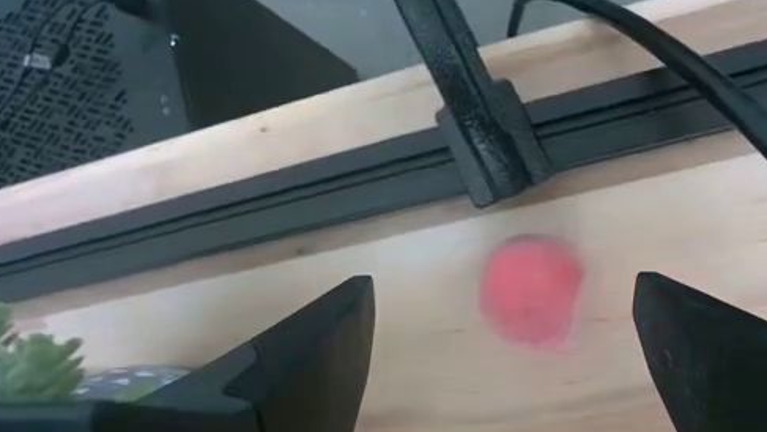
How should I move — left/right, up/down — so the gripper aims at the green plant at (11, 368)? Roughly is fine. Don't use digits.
Eleven centimetres to the left / two centimetres down.
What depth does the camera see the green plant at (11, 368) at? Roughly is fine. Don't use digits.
Eleven centimetres.
